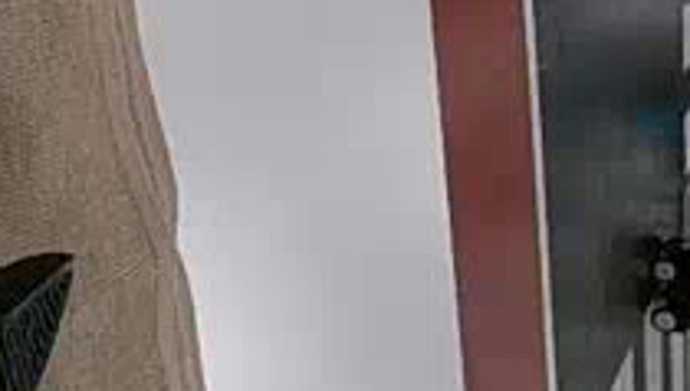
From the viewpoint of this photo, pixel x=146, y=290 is 29 centimetres away.
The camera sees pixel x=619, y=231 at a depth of 450 centimetres.
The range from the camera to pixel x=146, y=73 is 28 centimetres.
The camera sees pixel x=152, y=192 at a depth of 29 centimetres.
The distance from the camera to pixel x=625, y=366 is 474 centimetres.
